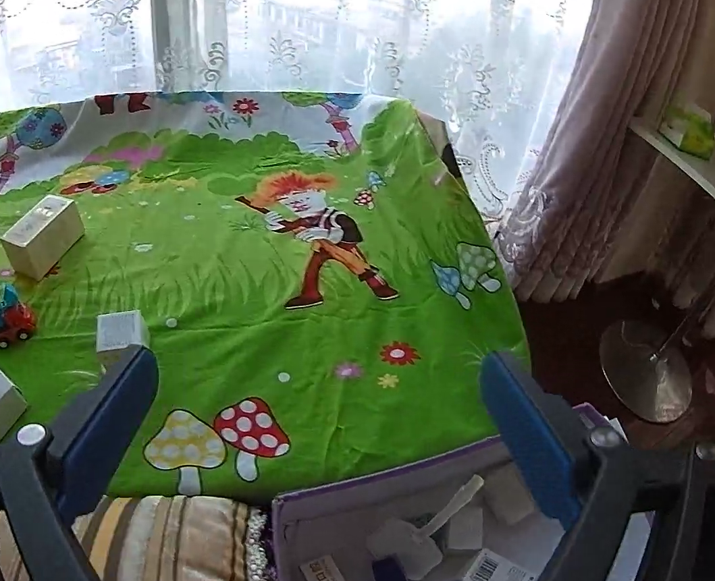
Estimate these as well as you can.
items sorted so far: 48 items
[request] How far would I have to move to get from the purple-rimmed bin seen at (449, 573) to the striped cushion seen at (152, 560) in a straight line? Use a full sentence.
[reply] As the crow flies, the purple-rimmed bin seen at (449, 573) to the striped cushion seen at (152, 560) is 26.4 centimeters.
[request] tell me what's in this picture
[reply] a gripper reaches toward a bright green cartoon-print cloth with a few small boxes and a toy vehicle on it, with a purple-edged box of items and a striped cushion in front and a curtained window behind.
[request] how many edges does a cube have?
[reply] a cube has 12 edges.
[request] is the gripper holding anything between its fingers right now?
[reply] no, there's nothing gripped between the fingers.
[request] How far into the scene is pixel (202, 345), counting from the camera? Use a full sentence.
[reply] Along the camera's viewing axis, pixel (202, 345) is 36.2 centimeters out.
[request] distance camera pixel (130, 204)
Use a full sentence.
[reply] From where the picture was taken, pixel (130, 204) is about 49.0 centimeters away.
[request] How far is pixel (476, 335) from where the picture was taken? Use a full sentence.
[reply] The camera is separated from pixel (476, 335) by 40.2 centimeters.
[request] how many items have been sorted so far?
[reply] 48 items have been sorted so far.
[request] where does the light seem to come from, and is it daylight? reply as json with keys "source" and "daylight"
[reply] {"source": "window behind the sheer curtains", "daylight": true}
